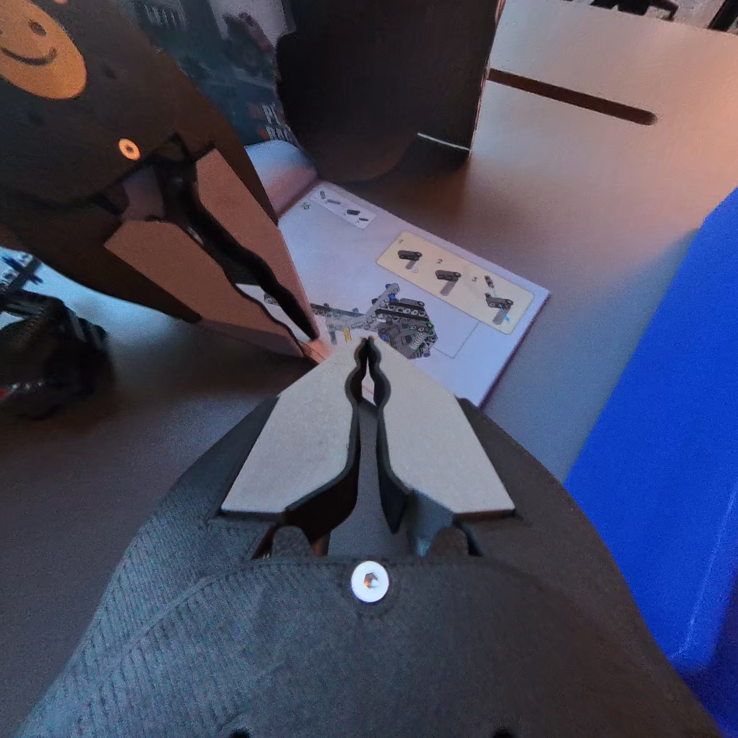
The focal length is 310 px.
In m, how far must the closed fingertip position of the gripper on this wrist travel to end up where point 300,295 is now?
0.048

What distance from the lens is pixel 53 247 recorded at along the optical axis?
101 millimetres

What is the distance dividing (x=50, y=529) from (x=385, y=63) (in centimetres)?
33.4

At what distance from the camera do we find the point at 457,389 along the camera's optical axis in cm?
10.0

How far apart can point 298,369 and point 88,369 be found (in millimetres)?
162

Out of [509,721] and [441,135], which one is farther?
[441,135]

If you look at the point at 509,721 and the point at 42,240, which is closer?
the point at 509,721

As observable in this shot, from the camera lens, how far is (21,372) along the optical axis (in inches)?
6.45

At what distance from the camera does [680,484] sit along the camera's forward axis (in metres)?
0.082

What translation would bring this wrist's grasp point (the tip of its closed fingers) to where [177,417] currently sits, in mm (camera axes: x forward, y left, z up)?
(31, 113, -43)

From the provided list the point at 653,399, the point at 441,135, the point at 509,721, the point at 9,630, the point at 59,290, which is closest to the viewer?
the point at 509,721

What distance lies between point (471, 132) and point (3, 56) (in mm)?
249

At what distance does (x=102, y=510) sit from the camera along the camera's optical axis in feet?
0.542

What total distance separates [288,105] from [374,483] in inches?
9.82

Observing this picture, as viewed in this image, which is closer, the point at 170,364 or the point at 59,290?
the point at 170,364

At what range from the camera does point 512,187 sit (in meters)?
0.239

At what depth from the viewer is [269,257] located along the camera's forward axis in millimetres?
156

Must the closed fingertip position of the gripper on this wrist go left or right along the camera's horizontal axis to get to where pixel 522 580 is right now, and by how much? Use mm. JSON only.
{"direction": "right", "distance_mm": 25}

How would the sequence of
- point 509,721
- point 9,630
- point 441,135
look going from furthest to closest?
point 441,135 > point 9,630 > point 509,721

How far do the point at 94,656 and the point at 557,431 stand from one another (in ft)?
0.617

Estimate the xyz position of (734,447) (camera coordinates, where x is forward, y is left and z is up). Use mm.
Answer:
(72, -86, -18)

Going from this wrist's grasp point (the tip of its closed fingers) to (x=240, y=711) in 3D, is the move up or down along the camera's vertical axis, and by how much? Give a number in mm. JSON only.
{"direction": "down", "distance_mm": 56}

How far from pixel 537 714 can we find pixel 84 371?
23.9cm

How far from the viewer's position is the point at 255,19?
17.6 cm

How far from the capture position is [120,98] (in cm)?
10.7

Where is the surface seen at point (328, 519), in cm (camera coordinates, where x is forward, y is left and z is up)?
(7.5, 1.0, -3.6)

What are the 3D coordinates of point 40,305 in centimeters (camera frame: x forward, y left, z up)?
(17.3, 18.4, 3.6)
